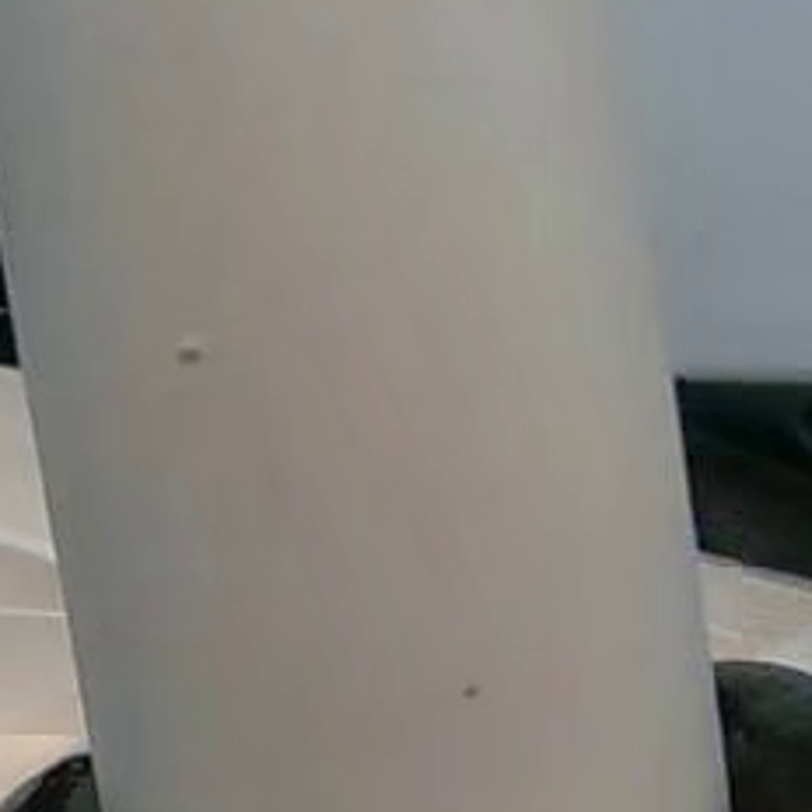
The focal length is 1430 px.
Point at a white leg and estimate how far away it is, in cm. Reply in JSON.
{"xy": [330, 257], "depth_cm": 6.4}
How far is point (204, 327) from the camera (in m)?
0.065
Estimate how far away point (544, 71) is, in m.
0.066
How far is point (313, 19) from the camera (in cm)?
6.2
